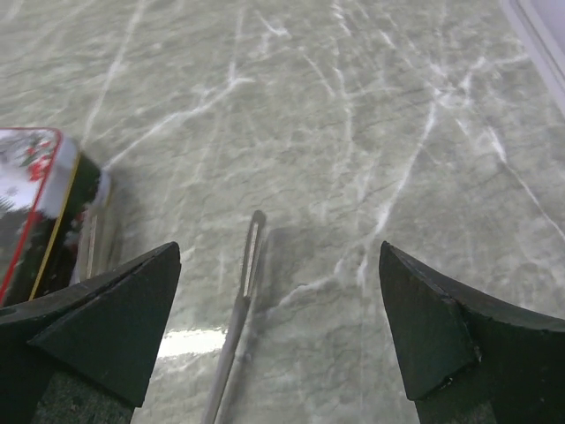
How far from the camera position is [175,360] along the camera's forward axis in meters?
0.217

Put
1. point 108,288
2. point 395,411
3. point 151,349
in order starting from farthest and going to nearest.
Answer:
point 395,411 > point 151,349 > point 108,288

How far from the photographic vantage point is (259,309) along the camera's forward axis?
8.86 inches

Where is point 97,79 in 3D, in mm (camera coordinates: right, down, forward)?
(-179, -122, 322)

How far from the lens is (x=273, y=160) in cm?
27.0

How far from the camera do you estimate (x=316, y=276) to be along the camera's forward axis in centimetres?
23.1

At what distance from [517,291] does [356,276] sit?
10.1 centimetres

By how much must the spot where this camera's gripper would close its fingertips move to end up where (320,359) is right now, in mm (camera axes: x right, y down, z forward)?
(25, 72, 61)

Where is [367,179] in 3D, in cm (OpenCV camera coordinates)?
(5.8, -2.2, 25.7)

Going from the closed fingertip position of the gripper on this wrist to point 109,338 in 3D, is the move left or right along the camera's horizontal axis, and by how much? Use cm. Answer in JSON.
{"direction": "left", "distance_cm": 4.4}

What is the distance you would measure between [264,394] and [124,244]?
0.143 meters

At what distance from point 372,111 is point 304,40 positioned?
102 mm

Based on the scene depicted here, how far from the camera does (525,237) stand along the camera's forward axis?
0.230 m

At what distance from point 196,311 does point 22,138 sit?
0.158m

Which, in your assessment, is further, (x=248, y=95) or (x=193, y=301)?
(x=248, y=95)

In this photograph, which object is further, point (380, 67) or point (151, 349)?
point (380, 67)

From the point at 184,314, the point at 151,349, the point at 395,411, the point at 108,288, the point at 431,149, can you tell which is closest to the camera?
the point at 108,288

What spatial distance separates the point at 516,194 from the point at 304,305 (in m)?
0.168

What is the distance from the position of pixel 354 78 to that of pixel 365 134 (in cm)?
5.9

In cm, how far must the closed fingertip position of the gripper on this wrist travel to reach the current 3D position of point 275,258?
9.0

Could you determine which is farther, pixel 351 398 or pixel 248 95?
pixel 248 95

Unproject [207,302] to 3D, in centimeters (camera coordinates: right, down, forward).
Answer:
(-5.4, 6.1, 23.0)

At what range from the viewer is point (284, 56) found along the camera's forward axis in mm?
314

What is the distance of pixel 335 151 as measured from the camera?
0.269m

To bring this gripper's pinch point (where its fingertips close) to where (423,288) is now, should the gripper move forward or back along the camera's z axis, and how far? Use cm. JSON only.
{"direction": "back", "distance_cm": 5.0}

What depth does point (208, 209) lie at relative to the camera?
0.258m

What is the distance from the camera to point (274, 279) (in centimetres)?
23.2
